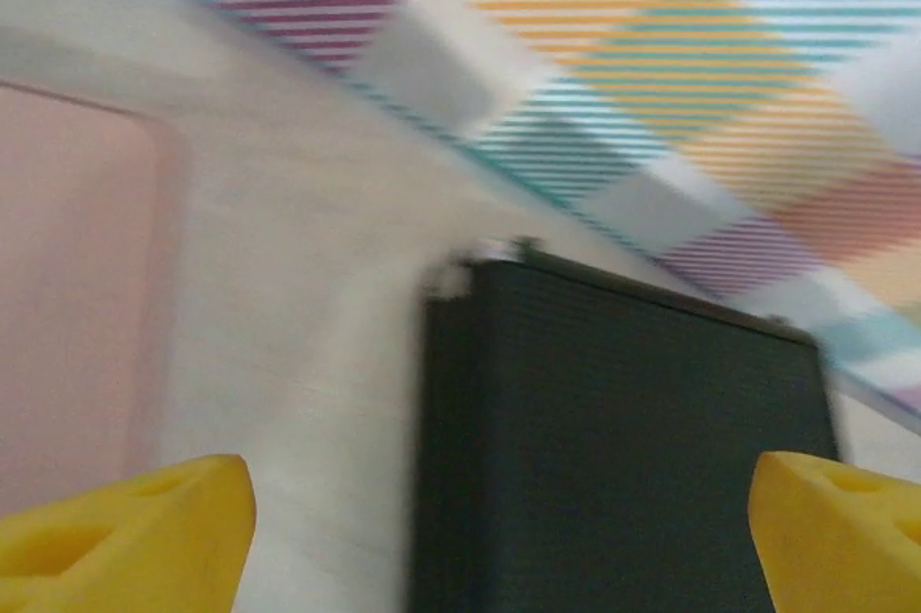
When adding a border on one side to centre the pink box at pixel 71,300, which side is left without a border, right or left?
a) left
b) right
b)

Does the part of the pink box at pixel 71,300 fall inside the left half of the frame?
a) no
b) yes
b)

